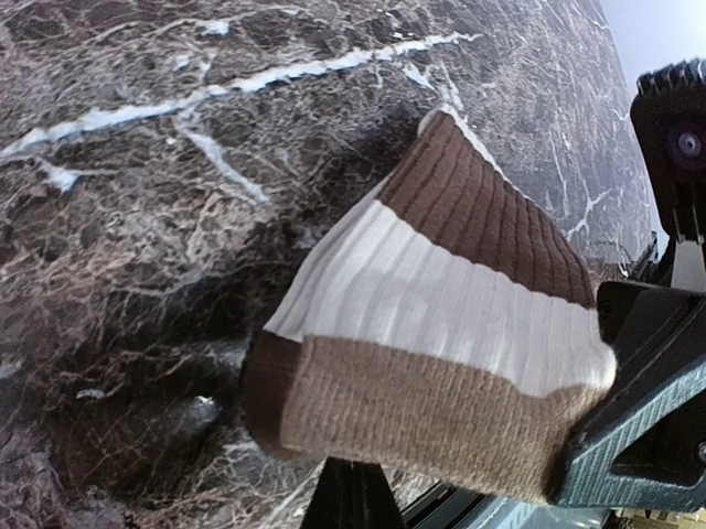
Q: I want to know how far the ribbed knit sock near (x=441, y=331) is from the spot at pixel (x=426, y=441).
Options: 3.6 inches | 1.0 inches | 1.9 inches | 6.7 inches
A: 1.0 inches
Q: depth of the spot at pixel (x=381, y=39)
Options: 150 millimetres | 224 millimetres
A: 150 millimetres
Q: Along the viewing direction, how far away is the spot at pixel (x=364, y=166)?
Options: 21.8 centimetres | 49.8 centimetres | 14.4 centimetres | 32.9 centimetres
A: 14.4 centimetres
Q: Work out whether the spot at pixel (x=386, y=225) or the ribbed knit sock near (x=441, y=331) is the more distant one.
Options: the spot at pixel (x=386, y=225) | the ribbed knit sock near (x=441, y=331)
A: the spot at pixel (x=386, y=225)
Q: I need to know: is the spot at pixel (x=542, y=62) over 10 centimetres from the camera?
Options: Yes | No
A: Yes
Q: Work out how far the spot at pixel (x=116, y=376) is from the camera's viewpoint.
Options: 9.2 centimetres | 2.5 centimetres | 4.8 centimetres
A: 9.2 centimetres
